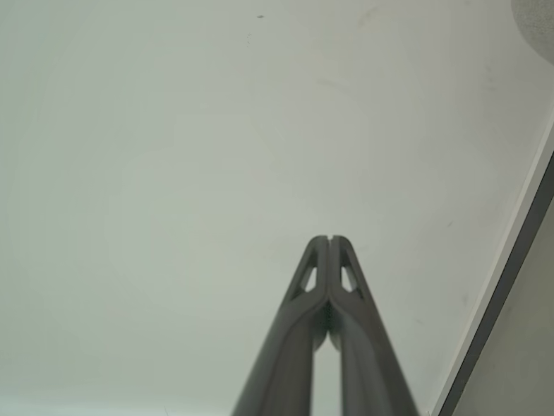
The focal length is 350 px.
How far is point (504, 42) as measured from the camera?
0.517 m

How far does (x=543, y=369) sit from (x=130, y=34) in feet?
3.167

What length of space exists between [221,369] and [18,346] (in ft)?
1.637

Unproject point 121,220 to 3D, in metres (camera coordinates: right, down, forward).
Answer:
(-0.303, 0.025, 0.735)

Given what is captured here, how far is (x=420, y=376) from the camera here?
898 millimetres

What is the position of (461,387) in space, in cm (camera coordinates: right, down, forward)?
(52.3, 51.6, 89.3)

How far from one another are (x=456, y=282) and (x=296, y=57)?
1.930 ft

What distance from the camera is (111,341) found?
2.956ft

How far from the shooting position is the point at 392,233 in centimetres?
69.8

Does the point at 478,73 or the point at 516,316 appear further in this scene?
the point at 516,316

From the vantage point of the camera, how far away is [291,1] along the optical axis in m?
0.531

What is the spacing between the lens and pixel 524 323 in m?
0.676

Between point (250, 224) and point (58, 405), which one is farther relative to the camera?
point (58, 405)

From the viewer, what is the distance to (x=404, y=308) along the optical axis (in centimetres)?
78.8

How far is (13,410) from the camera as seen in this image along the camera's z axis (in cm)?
106.2

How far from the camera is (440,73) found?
1.807ft

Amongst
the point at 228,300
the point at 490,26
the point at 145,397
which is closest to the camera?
the point at 490,26

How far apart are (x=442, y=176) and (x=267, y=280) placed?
429 mm

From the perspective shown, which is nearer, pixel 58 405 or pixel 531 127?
pixel 531 127

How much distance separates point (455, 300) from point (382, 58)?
572 mm

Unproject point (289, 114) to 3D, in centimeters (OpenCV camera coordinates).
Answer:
(2.3, -16.2, 60.9)

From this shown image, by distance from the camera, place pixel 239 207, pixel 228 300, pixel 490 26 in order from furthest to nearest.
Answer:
pixel 228 300, pixel 239 207, pixel 490 26

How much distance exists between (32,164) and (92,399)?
69.6 centimetres
